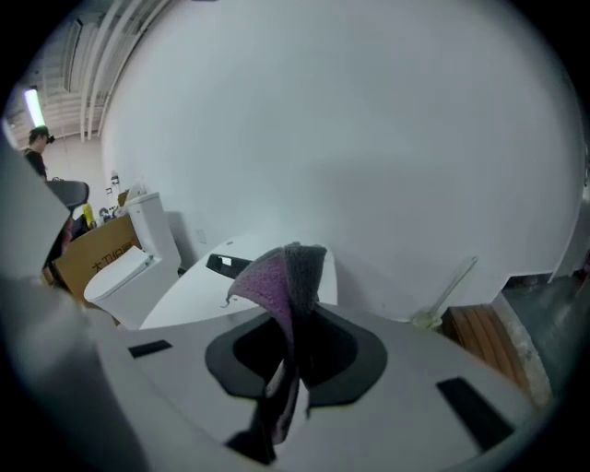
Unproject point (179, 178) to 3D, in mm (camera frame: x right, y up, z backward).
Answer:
(-587, 279, -543)

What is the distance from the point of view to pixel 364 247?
40.7 cm

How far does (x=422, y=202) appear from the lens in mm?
297

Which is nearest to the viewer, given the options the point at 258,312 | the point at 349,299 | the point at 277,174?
the point at 258,312

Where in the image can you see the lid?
[116,275]

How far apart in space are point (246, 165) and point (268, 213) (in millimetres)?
177

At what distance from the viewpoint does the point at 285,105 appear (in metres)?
0.30

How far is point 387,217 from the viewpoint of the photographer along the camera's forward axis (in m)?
0.35

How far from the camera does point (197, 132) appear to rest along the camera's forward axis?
414 mm

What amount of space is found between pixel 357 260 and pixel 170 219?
1.06 m

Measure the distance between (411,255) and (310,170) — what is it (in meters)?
0.41

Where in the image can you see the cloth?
[281,286]

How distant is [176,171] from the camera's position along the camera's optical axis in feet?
1.75

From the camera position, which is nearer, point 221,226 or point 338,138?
point 338,138

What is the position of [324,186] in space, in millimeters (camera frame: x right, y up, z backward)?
(77, 133, -371)

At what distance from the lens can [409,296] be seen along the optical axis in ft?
1.40

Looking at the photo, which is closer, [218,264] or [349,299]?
[218,264]

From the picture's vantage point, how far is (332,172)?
0.35 metres

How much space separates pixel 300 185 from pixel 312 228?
0.443 ft
